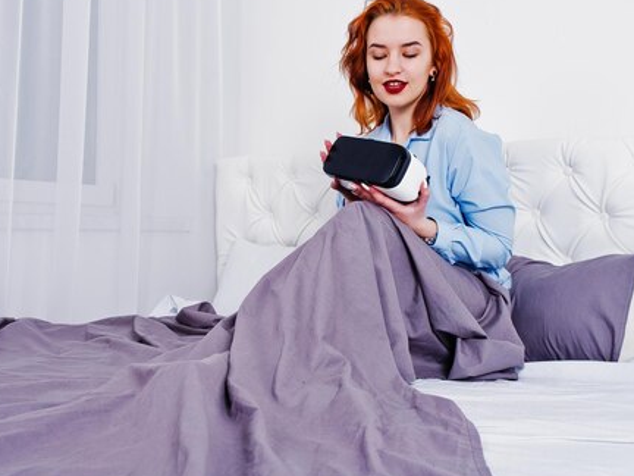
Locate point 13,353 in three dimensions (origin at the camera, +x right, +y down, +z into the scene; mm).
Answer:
(-549, 209, 1443)

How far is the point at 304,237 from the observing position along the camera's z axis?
7.83ft

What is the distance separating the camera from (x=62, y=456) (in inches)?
31.0

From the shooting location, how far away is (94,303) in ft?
7.24

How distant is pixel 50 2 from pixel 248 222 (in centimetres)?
85

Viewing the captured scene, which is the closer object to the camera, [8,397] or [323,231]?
[8,397]

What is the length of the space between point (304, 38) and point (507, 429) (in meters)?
1.90

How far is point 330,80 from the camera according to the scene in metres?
2.60

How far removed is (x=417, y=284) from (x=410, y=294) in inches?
0.9

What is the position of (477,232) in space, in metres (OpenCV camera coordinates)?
(0.31, -0.01, 1.62)

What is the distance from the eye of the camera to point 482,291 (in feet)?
5.13

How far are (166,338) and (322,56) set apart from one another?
4.36 ft

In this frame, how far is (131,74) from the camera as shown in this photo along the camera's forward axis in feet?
7.48

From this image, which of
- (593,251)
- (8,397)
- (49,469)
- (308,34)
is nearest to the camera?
(49,469)

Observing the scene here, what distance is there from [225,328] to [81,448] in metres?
0.42

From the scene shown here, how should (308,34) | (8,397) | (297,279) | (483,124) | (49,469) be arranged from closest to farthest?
(49,469)
(8,397)
(297,279)
(483,124)
(308,34)

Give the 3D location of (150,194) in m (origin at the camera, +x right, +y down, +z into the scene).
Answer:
(-0.50, -0.13, 2.41)

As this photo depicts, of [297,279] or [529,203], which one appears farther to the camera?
[529,203]

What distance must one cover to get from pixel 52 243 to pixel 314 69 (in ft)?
3.42

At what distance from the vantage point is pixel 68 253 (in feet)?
6.79

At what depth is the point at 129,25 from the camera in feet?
7.53

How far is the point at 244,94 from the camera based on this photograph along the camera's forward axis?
9.22 feet
